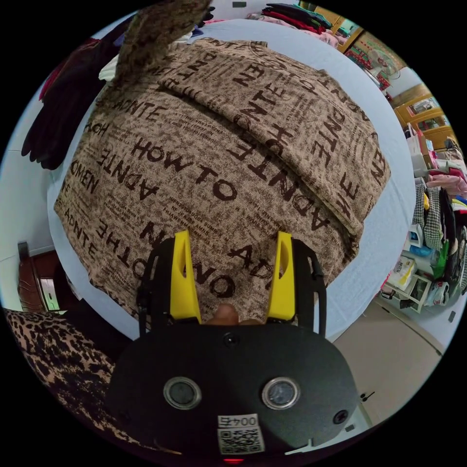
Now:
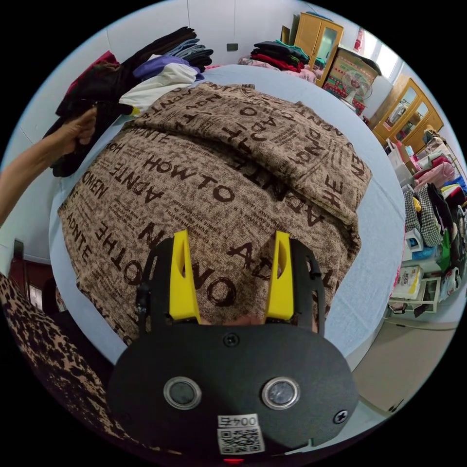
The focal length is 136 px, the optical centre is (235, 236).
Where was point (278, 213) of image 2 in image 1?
[283, 215]
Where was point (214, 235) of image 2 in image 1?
[215, 237]
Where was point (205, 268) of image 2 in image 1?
[207, 267]
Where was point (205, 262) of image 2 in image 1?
[207, 262]
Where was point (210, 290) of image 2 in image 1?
[212, 285]
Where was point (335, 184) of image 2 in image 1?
[351, 186]
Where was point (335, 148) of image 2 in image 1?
[359, 138]
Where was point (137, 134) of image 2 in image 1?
[122, 110]
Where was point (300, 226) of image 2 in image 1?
[303, 230]
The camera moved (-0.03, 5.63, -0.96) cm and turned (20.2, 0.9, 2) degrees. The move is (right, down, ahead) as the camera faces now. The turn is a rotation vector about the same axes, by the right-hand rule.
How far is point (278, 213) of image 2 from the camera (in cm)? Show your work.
Match in image 1: (283, 215)
Lens distortion: small
Without the rotation = (283, 215) rotated by (-20.2, -0.9, -2) degrees = (281, 262)
Disparity in y = 262 − 213 = 49 px
Pixels from centre = 262 − 236 = 26 px
Depth = (focal length × move down − pixels from centre × move ahead) / disparity = (136 × 5.63 − 26 × (-0.96)) / 49 = (765.68 − (-24.96)) / 49 = 790.64 / 49 = 16.1 cm
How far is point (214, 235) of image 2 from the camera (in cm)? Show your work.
Match in image 1: (215, 237)
Lens distortion: small
Without the rotation = (215, 237) rotated by (-20.2, -0.9, -2) degrees = (212, 288)
Disparity in y = 288 − 235 = 53 px
Pixels from centre = 288 − 236 = 52 px
Depth = (focal length × move down − pixels from centre × move ahead) / disparity = (136 × 5.63 − 52 × (-0.96)) / 53 = (765.68 − (-49.92)) / 53 = 815.6 / 53 = 15.4 cm
